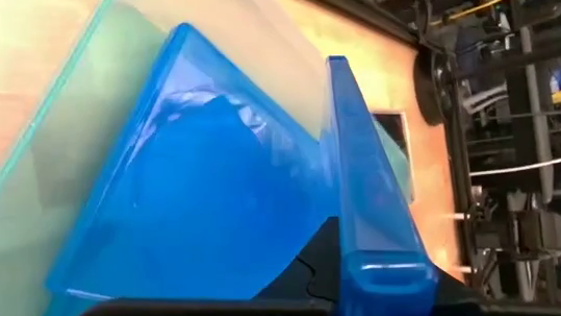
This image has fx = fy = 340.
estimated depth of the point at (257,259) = 22.5 centimetres
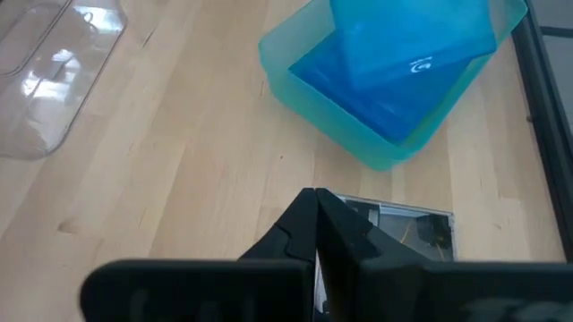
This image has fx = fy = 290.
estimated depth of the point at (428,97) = 31.2 centimetres
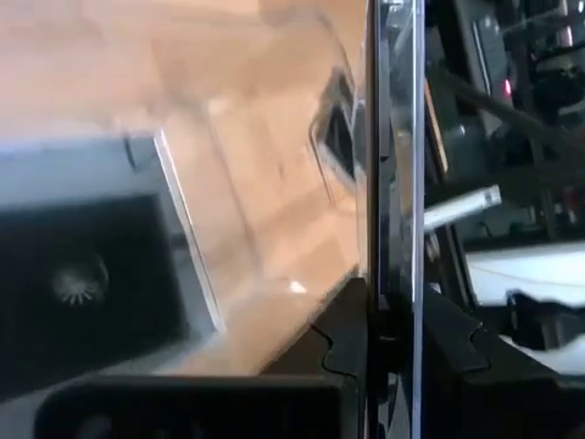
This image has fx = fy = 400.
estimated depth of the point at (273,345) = 29.8 centimetres
